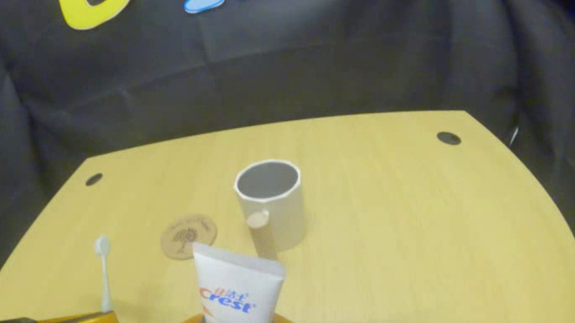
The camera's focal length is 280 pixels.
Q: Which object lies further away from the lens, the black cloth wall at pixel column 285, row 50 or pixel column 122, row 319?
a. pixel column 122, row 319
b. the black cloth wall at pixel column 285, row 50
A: b
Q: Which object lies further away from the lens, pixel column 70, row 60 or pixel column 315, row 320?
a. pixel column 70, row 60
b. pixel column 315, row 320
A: a
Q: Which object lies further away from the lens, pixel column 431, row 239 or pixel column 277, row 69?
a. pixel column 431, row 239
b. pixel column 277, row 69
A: b
